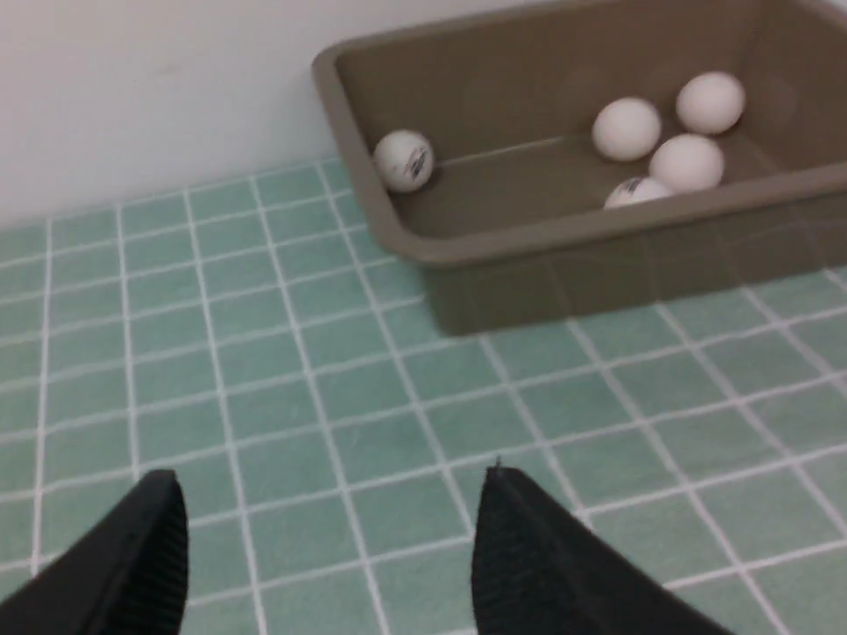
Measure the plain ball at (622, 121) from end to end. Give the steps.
Real size ≈ 4.1 cm
Edges: (613, 102), (640, 157)
Size in pixels = √((640 - 613)² + (157 - 102)²) = 61 px
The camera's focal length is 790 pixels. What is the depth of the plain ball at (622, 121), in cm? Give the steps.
Depth = focal length · real size / size in pixels = 790 · 4.1 / 61 = 53.1 cm
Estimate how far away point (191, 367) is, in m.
0.464
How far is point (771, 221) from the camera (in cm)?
40.9
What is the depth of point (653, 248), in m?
0.412
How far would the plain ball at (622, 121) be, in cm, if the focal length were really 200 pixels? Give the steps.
Depth = focal length · real size / size in pixels = 200 · 4.1 / 61 = 13.4 cm
